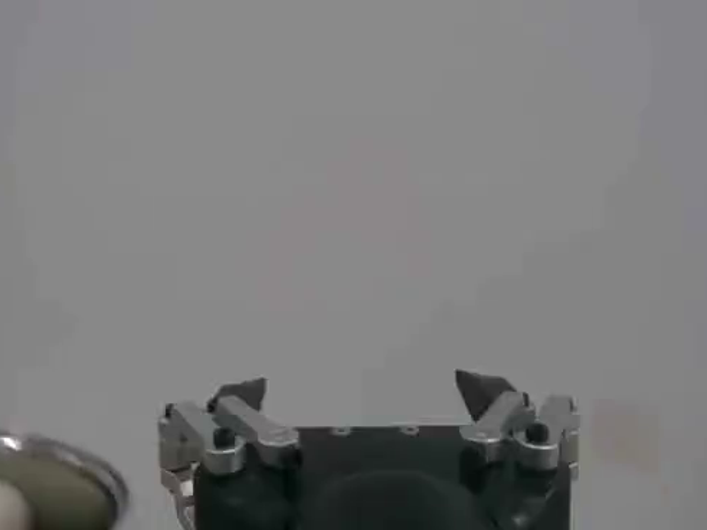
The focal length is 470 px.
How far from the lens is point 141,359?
533 millimetres

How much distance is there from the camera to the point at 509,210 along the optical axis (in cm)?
53.0

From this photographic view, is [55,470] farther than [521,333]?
No

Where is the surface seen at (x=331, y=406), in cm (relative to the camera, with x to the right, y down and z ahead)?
(-2.5, 16.2, 53.4)

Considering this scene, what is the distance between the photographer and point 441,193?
1.719 feet

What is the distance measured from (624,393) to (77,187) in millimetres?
626

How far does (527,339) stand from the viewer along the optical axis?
1.732 feet

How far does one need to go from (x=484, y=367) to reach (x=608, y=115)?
30.6 centimetres

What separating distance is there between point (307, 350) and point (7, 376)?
0.349 m

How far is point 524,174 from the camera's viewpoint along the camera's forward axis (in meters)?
0.525

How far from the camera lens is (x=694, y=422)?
487mm

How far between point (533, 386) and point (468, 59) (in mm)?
360

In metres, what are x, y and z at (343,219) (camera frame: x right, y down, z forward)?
(-0.012, -0.050, 0.523)

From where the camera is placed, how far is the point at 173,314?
52.7 cm

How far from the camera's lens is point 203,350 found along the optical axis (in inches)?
20.99

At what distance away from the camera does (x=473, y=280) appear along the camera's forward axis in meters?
0.534

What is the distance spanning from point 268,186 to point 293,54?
0.140 m

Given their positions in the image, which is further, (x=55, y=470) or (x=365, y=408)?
(x=365, y=408)

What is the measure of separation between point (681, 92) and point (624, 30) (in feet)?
0.301

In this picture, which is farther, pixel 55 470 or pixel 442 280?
pixel 442 280

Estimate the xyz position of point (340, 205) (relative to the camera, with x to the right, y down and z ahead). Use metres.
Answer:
(-0.015, -0.066, 0.522)
